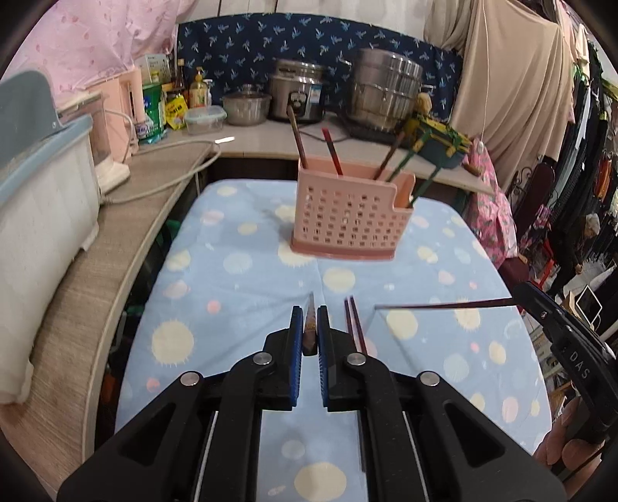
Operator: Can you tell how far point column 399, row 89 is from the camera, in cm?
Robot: 66.2 cm or so.
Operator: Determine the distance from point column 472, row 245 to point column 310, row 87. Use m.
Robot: Around 0.758 m.
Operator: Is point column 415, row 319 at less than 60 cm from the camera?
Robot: yes
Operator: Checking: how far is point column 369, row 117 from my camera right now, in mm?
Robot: Its depth is about 771 mm.
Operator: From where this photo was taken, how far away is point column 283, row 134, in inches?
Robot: 29.0 in or so.
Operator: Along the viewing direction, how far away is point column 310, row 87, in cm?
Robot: The camera is 73.5 cm from point column 310, row 87.
